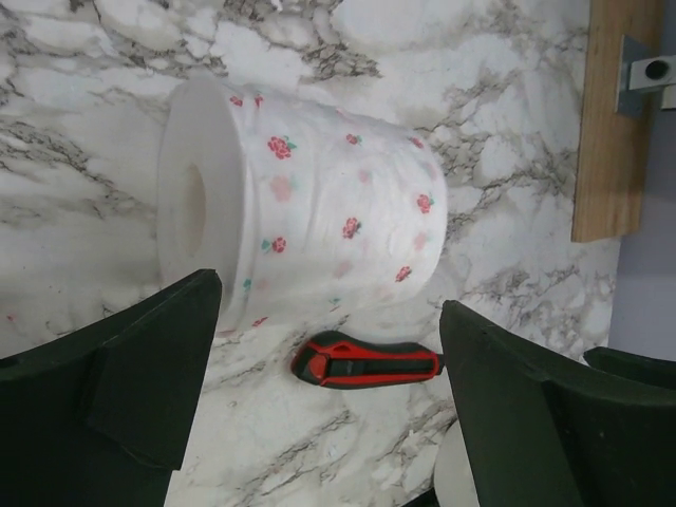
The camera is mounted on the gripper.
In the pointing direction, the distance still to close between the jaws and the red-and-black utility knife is 5 cm.
